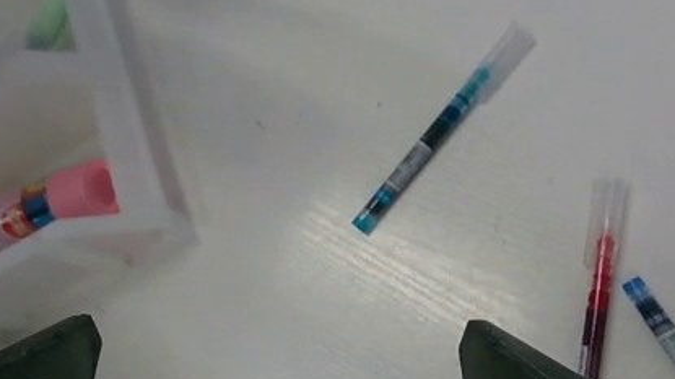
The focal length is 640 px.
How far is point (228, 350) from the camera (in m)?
0.378
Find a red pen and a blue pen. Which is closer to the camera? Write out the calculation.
Red pen: pixel (609, 191), depth ≈ 31.5 cm
Blue pen: pixel (516, 44), depth ≈ 35.0 cm
Comparison: 31.5 < 35.0
Answer: red pen
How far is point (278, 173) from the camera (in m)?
0.391
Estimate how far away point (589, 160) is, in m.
0.322
